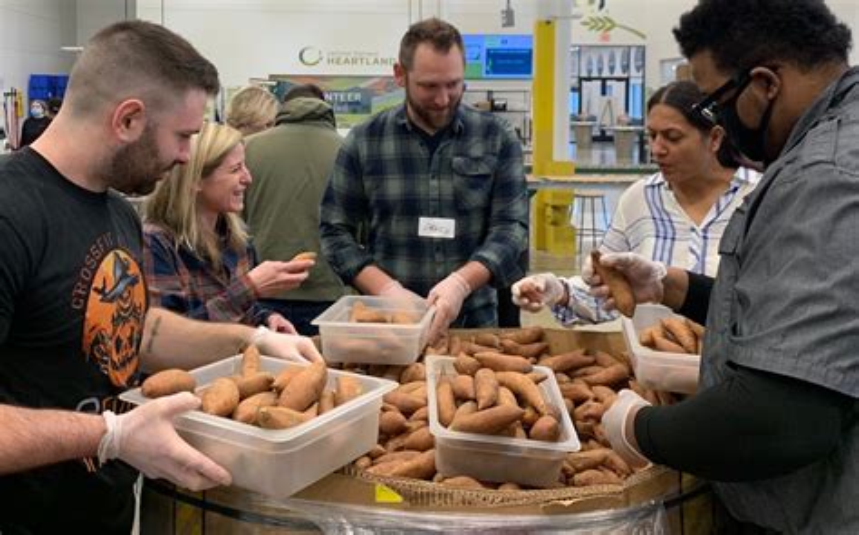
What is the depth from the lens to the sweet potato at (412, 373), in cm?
170.6
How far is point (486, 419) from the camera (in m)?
1.272
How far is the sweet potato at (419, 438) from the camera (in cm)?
141.3
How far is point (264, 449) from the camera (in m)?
1.166
